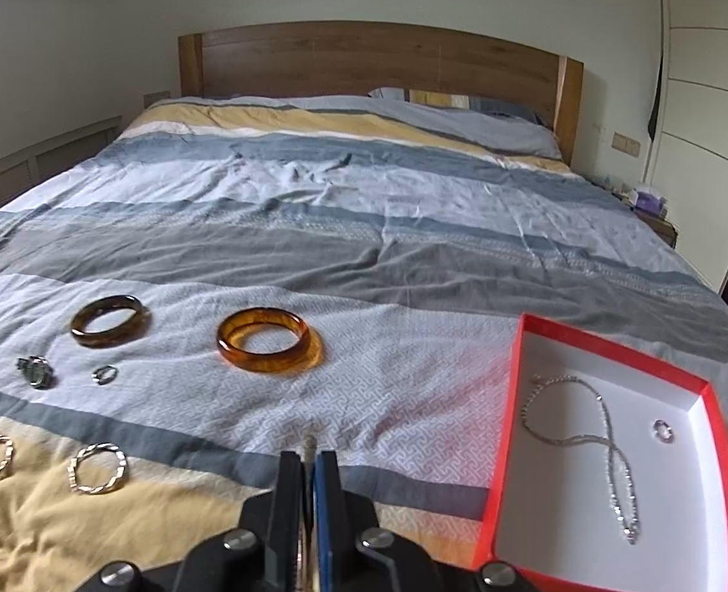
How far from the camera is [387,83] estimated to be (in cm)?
155.7

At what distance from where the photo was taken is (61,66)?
1.190 meters

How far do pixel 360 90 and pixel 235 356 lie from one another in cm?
162.3

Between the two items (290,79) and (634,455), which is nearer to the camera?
(634,455)

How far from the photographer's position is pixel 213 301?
1.135ft

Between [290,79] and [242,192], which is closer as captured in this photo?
[242,192]

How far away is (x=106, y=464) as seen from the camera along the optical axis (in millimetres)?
187

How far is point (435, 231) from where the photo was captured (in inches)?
21.73

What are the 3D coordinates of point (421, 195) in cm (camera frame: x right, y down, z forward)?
(10.6, -18.2, 69.7)

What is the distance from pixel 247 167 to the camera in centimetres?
80.0

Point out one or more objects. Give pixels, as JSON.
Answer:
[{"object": "silver chain", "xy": [608, 433]}, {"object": "red jewelry box", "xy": [724, 433]}, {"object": "small ring", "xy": [661, 430]}]

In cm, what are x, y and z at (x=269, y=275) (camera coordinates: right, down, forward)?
(-9.6, -2.2, 39.4)

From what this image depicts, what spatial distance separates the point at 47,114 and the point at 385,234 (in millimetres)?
1754

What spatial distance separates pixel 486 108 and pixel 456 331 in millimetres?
1467

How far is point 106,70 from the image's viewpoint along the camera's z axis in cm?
151.7

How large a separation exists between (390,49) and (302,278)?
1.541 m

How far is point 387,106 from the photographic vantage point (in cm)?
138.0

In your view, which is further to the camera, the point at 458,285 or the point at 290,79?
the point at 290,79
